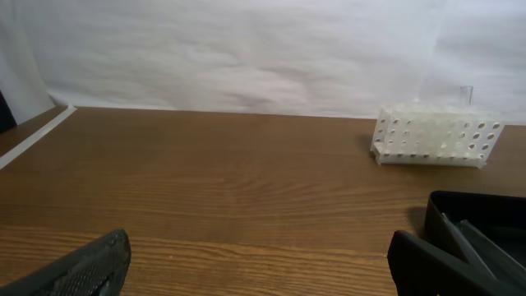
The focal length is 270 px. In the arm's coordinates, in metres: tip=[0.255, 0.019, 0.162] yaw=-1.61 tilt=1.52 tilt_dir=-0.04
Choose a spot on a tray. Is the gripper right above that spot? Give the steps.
Tray: at (481, 226)
Where the gripper would land: below the image
Error right in the image ≈ 0.277 m
Error up in the image ≈ 0.184 m
Image right, in the arm's axes = (cos(yaw), sin(yaw)) = (cos(-1.61), sin(-1.61)) = (-0.039, -0.999)
Image up, in the arm's axes = (-sin(yaw), cos(yaw)) = (0.999, -0.039)
Move = error right × image right + error up × image up = 0.277 × (-0.039, -0.999) + 0.184 × (0.999, -0.039) = (0.173, -0.284) m
Target = tip + move = (0.255, 0.019) + (0.173, -0.284) = (0.428, -0.265) m
Distance to move = √(0.173² + (-0.284)²) = 0.333 m
Lined up (within 0.02 m)? 0.333 ≥ 0.02, so no
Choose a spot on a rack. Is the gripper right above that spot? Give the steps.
Rack: at (436, 135)
Where the gripper would land: below the image
Error right in the image ≈ 0.280 m
Error up in the image ≈ 0.328 m
Image right, in the arm's axes = (cos(yaw), sin(yaw)) = (cos(-1.61), sin(-1.61)) = (-0.039, -0.999)
Image up, in the arm's axes = (-sin(yaw), cos(yaw)) = (0.999, -0.039)
Move = error right × image right + error up × image up = 0.280 × (-0.039, -0.999) + 0.328 × (0.999, -0.039) = (0.317, -0.293) m
Target = tip + move = (0.255, 0.019) + (0.317, -0.293) = (0.572, -0.274) m
Distance to move = √(0.317² + (-0.293)²) = 0.432 m
Lined up (within 0.02 m)? 0.432 ≥ 0.02, so no
